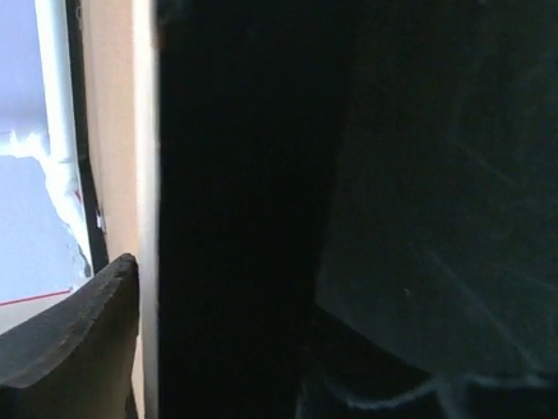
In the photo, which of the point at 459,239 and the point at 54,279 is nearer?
the point at 459,239

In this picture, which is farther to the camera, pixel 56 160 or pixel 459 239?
pixel 56 160

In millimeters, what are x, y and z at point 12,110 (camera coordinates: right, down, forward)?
(-320, -119, 627)

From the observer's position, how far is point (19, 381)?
7.0 centimetres

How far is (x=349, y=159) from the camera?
137 millimetres

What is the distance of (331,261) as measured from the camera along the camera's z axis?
15.2 centimetres

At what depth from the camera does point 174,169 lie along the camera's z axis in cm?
6.7

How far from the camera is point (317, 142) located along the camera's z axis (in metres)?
0.071

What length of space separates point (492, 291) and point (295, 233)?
4.8 centimetres

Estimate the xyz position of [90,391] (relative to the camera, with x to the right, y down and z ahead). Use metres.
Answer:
(-0.037, 0.035, 0.104)

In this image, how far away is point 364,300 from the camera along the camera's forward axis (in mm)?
141

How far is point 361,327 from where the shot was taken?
144mm

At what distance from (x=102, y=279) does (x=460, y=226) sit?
0.077 metres

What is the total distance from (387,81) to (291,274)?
58mm

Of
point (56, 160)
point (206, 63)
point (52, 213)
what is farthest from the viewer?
point (52, 213)

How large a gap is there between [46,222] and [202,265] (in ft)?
2.213

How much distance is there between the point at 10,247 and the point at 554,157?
2.290 feet

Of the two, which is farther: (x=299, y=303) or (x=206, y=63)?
(x=299, y=303)

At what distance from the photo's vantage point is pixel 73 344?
90 mm

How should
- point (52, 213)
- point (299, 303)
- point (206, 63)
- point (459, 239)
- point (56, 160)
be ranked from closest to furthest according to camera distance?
point (206, 63) → point (299, 303) → point (459, 239) → point (56, 160) → point (52, 213)

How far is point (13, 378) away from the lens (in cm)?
6.9

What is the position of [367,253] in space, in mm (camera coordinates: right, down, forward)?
(21, 11, 137)

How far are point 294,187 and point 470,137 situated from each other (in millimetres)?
46
